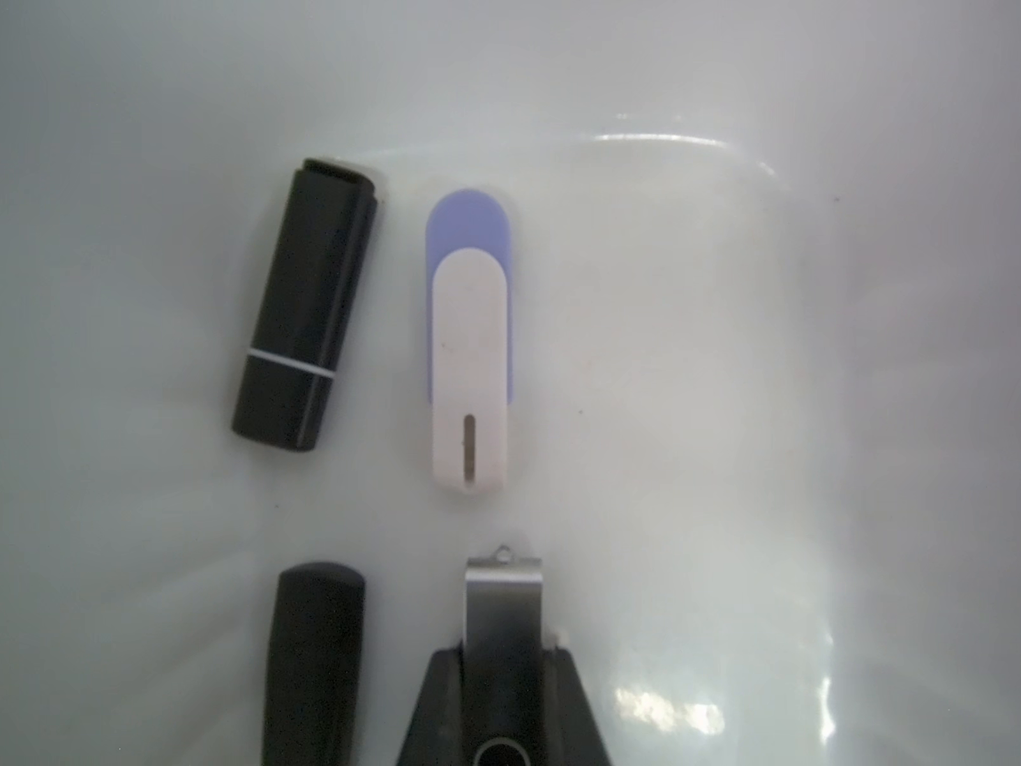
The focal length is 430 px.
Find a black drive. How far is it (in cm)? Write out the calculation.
Position in the image: (304, 304)
Edges: (270, 445), (341, 167)
Apparent span = sqrt((341 - 270)^2 + (445 - 167)^2) = 287 px
Real span: about 5.7 cm
Depth = focal length * real span / apparent span = 430 * 5.7 / 287 = 8.5 cm
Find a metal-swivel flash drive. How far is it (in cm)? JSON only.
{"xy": [504, 596], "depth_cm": 9.0}
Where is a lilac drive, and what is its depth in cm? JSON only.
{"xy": [470, 344], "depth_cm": 9.1}
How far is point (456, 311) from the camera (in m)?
0.09
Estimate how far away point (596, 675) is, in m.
0.10
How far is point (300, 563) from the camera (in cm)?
9.8
